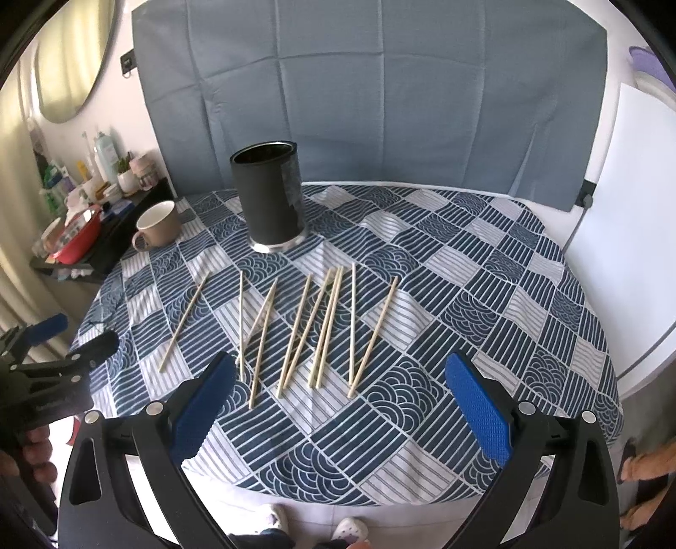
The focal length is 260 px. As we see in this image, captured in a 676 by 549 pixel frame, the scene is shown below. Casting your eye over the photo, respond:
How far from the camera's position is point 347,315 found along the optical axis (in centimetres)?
34.4

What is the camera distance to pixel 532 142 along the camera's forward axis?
0.415m

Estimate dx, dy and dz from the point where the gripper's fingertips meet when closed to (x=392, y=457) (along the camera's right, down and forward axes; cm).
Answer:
(5.6, 14.3, 8.7)

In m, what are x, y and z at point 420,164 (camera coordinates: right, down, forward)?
(0.190, -0.264, 0.529)

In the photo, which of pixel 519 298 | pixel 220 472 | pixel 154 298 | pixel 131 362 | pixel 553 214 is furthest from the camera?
pixel 553 214

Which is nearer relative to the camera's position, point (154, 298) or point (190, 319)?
point (190, 319)

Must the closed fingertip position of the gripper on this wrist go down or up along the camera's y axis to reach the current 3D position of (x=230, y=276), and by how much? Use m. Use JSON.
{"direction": "up", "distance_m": 0.044}

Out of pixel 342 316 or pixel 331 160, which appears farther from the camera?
pixel 331 160

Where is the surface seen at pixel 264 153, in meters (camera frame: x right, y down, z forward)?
(-0.124, -0.220, 0.397)

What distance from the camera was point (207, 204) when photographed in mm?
574

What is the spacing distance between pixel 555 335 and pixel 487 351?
141mm

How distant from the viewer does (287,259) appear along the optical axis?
42.3 centimetres

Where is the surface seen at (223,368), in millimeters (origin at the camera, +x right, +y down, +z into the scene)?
(-46, 36, 95)

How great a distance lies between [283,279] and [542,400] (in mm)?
416

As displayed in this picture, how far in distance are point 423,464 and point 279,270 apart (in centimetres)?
33.8

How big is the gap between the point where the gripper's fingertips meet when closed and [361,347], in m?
0.189

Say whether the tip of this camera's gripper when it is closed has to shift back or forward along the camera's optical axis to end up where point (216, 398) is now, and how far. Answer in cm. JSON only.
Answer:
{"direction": "back", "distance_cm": 4.3}

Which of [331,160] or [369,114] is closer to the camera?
[369,114]

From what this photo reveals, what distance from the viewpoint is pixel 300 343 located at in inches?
12.34

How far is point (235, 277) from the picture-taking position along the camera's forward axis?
1.315ft

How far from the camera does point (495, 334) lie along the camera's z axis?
12.08 inches

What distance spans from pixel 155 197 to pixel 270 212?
17.79 inches

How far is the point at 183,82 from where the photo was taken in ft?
1.273

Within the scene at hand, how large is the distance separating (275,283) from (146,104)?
613 millimetres

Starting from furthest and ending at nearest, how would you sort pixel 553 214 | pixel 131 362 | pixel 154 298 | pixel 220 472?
1. pixel 553 214
2. pixel 154 298
3. pixel 131 362
4. pixel 220 472

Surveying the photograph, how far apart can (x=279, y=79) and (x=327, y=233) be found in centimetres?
34.6

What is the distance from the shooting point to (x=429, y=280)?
1.247 feet
